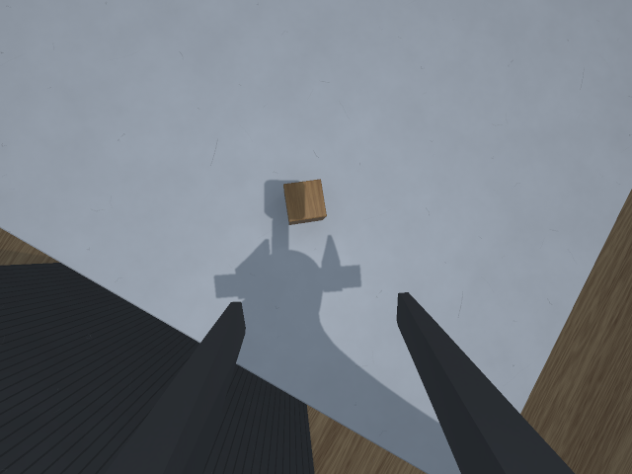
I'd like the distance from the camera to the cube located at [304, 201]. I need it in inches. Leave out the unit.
11.6
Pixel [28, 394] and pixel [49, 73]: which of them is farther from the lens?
pixel [28, 394]
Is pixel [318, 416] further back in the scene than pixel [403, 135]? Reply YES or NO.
YES
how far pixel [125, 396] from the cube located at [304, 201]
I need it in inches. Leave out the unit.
25.5
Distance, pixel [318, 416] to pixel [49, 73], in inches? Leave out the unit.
50.7
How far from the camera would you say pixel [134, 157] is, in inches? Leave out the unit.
12.6
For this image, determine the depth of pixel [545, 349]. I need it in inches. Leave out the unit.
13.9
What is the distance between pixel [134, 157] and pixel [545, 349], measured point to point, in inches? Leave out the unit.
21.4
